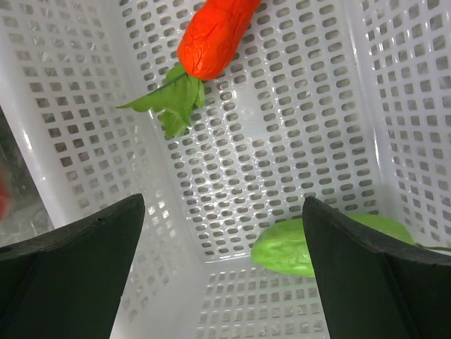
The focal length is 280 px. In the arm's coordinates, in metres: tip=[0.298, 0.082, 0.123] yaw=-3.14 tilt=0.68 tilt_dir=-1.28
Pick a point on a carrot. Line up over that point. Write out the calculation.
Carrot: at (211, 32)
Spot straight below the gripper: (252, 162)
Offset right in the picture ≈ -0.025 m
Offset up in the picture ≈ 0.101 m
Picture right, in the arm's axes = (cos(yaw), sin(yaw)) = (cos(-3.14), sin(-3.14)) = (-1.000, -0.002)
Picture up, in the arm's axes = (-sin(yaw), cos(yaw)) = (0.002, -1.000)
Move = offset right · picture right + offset up · picture up = -0.025 · (-1.000, -0.002) + 0.101 · (0.002, -1.000) = (0.025, -0.101) m
New position = tip + move = (0.298, 0.082) + (0.025, -0.101) = (0.323, -0.019) m
Length of the move = √(0.025² + (-0.101)²) = 0.104 m
Lined up to begin with (within 0.02 m)? 0.104 ≥ 0.02, so no
